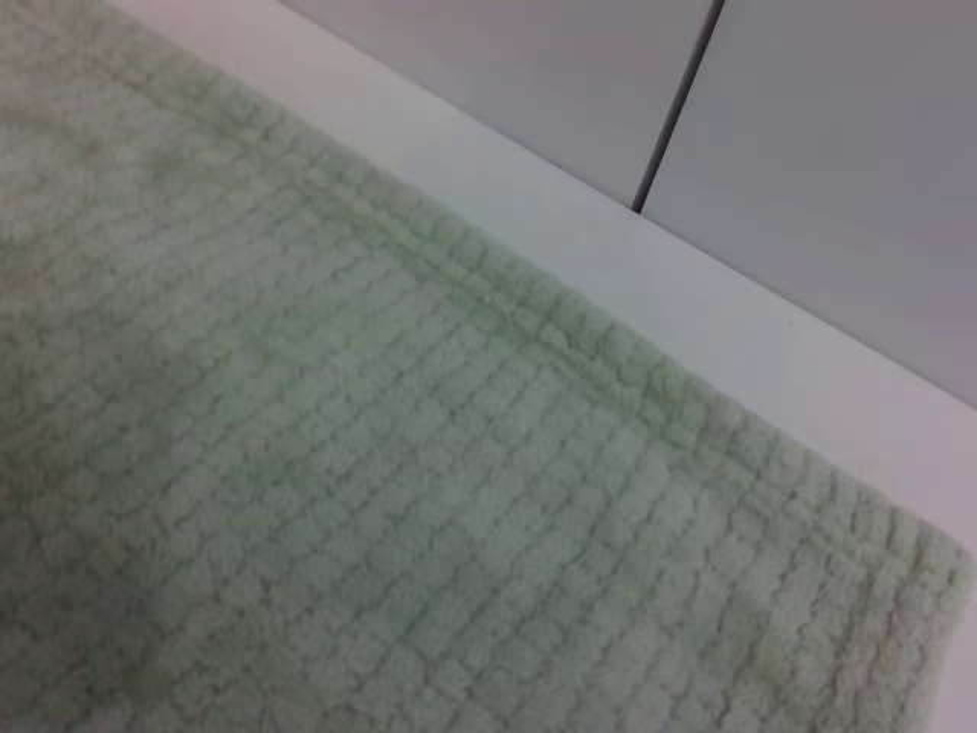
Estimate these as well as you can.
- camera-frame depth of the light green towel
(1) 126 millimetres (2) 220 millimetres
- (2) 220 millimetres
